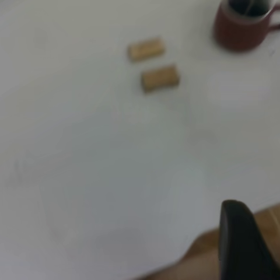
Prompt: How far apart, point to point, are the spot at pixel <224, 175> and the red cup at <246, 30>? Give it in m. A rough figure will do.
Response: 0.23 m

Prompt: Find the distance between the spot at pixel <139, 164> and the spot at pixel <129, 200>. Give it in m. A rough figure will do.
Response: 0.06 m

Prompt: nearer the camera? the spot at pixel <74, 59> or the spot at pixel <129, 200>
Response: the spot at pixel <129, 200>

Prompt: Taking 1 m as the threshold, is the red cup at <246, 30> beyond it from the camera? (Y/N)
Response: N

Prompt: I'd like to know the distance between the spot at pixel <110, 86> and the spot at pixel <1, 95>. Give it in m. A rough figure will do.
Response: 0.18 m

Prompt: Could you check which is nearer to the camera, the spot at pixel <1, 95> or the spot at pixel <257, 218>?
Response: the spot at pixel <257, 218>

Prompt: Tell me the distance between the spot at pixel <257, 218> and the spot at pixel <74, 59>. Give it in m. A rough figure will do.
Response: 0.40 m

Prompt: How far is the spot at pixel <110, 86> from me, looking through this camera? Give it in m. A rough figure will do.
Response: 0.61 m

